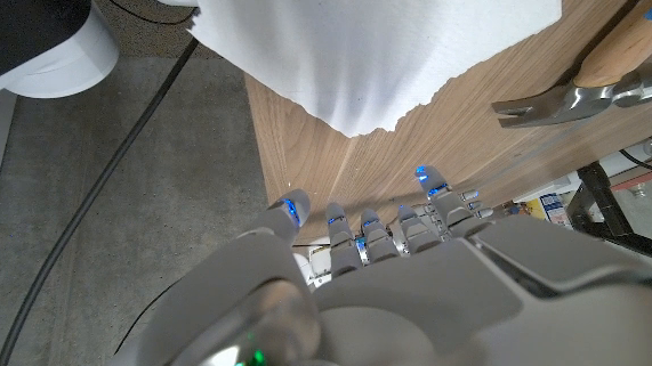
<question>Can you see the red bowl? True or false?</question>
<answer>False.</answer>
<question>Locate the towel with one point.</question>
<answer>column 384, row 46</answer>
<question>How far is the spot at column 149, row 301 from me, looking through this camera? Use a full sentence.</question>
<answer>From where the picture was taken, the spot at column 149, row 301 is about 0.846 m away.</answer>
